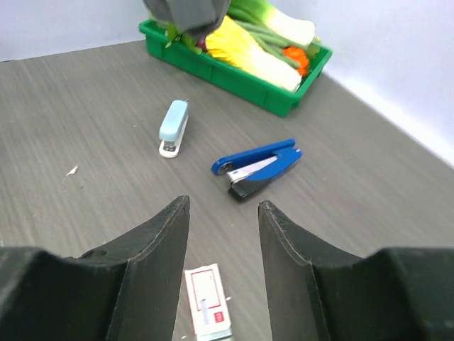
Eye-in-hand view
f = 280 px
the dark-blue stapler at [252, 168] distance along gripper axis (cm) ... 18.9
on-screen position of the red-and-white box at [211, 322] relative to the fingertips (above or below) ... below
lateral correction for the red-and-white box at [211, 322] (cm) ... 1.4 left
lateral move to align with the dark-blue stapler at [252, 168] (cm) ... 3.9 right
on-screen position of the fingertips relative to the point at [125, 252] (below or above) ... above
